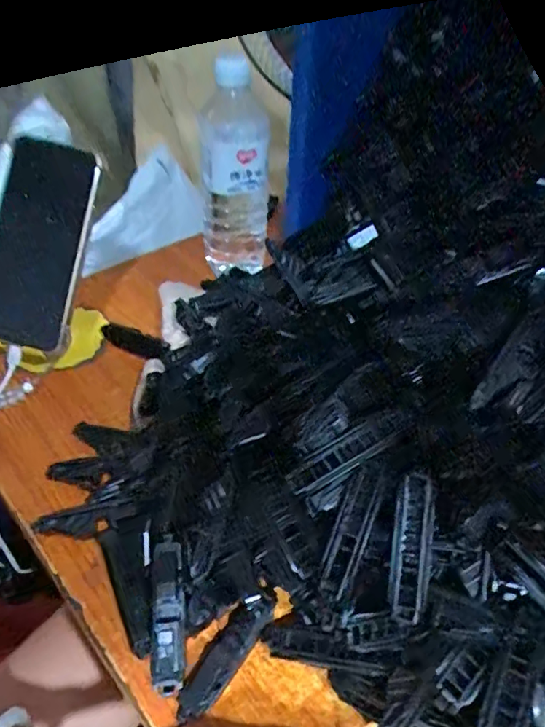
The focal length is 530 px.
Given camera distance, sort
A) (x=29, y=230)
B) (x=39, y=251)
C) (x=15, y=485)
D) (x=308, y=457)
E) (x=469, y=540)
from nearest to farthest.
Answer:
(x=469, y=540) → (x=308, y=457) → (x=15, y=485) → (x=29, y=230) → (x=39, y=251)

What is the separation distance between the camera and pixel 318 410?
1.083ft

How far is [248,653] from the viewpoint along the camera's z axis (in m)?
0.30

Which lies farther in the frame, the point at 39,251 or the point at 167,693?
the point at 39,251

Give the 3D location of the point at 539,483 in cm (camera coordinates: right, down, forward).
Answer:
(14.2, 6.4, 28.3)

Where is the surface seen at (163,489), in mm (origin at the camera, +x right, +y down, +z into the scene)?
(-73, 85, 357)

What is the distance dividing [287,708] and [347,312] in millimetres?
237

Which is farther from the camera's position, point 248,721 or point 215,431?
point 215,431

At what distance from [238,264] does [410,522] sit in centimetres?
39.3

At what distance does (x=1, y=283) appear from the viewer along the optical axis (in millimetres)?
632

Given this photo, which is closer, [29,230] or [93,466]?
[93,466]

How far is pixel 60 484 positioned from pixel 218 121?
0.36m

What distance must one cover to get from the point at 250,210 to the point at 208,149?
73mm

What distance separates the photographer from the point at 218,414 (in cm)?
36.5

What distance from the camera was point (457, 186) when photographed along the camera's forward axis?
0.40 m

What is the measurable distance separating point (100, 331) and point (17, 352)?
0.264 ft

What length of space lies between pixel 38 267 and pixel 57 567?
0.37 meters

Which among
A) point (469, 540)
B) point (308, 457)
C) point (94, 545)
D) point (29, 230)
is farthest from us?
point (29, 230)

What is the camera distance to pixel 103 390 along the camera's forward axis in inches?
17.46

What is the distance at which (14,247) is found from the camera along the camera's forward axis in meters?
0.54

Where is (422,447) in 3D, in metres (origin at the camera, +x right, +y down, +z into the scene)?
(0.084, 0.047, 0.297)

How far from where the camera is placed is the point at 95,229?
2.417ft

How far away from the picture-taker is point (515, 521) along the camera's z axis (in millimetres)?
284
